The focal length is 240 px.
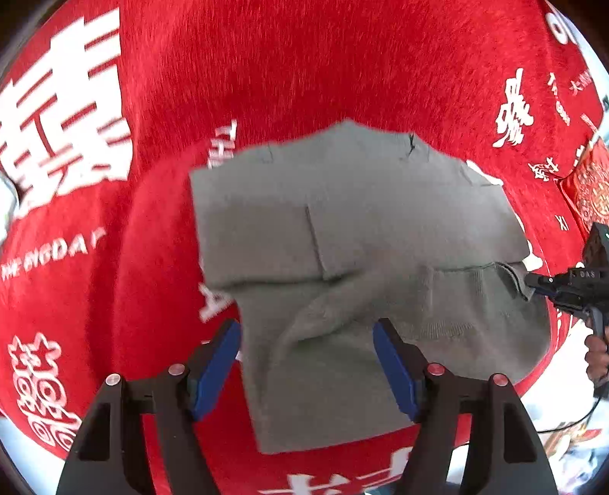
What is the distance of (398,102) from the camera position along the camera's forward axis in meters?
0.292

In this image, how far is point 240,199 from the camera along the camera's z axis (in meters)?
0.225

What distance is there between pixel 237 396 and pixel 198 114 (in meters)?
0.339

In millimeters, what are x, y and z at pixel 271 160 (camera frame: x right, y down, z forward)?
(-37, -98, 252)

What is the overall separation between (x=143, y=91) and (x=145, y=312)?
0.941 ft

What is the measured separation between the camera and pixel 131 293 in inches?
7.86

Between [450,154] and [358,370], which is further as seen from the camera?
[450,154]

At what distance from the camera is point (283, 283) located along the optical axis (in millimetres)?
200

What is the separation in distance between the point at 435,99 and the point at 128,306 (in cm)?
51.5

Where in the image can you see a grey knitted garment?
[354, 244]

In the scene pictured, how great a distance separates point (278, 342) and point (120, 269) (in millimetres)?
198

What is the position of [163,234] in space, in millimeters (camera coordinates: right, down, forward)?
(-155, -16, 226)

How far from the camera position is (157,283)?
20.1 cm

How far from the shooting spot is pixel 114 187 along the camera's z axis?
0.807ft

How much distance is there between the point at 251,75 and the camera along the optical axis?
0.779 ft

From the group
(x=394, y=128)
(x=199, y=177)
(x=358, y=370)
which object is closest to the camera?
(x=358, y=370)

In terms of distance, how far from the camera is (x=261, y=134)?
11.79 inches

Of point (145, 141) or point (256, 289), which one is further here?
point (145, 141)
